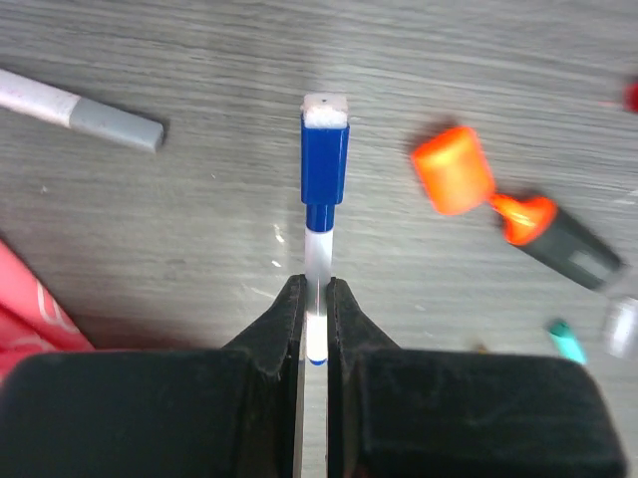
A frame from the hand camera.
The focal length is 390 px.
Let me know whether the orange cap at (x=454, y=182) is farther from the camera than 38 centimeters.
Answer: no
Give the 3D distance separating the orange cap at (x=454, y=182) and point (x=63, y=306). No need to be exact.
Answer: roughly 20 centimeters
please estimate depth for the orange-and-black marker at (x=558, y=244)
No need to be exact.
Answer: roughly 19 centimeters
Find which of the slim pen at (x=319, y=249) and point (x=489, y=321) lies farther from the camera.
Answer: point (x=489, y=321)
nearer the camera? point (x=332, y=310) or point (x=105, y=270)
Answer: point (x=332, y=310)
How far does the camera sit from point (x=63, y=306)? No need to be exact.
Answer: roughly 19 centimeters
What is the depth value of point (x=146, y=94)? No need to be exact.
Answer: roughly 15 centimeters
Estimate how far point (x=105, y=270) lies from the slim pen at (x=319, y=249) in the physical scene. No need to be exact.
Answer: roughly 12 centimeters
